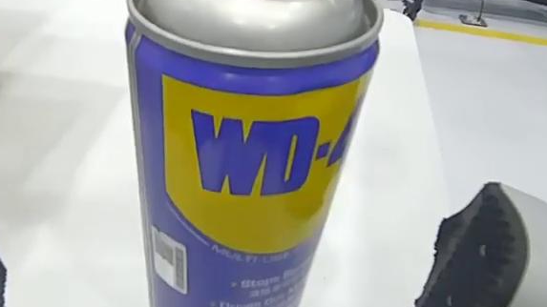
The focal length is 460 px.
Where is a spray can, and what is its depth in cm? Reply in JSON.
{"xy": [251, 39], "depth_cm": 9.4}
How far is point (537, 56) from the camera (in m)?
2.027
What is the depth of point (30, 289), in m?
0.225
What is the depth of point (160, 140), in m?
0.114
